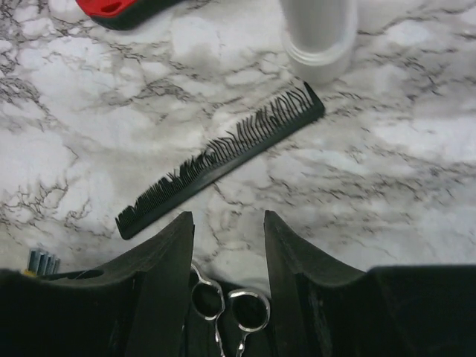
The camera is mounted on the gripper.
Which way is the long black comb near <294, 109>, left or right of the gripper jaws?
right
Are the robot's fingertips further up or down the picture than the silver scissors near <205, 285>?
up
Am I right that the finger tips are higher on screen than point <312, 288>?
yes
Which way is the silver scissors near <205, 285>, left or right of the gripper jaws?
left
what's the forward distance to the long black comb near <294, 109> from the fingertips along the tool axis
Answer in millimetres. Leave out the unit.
68
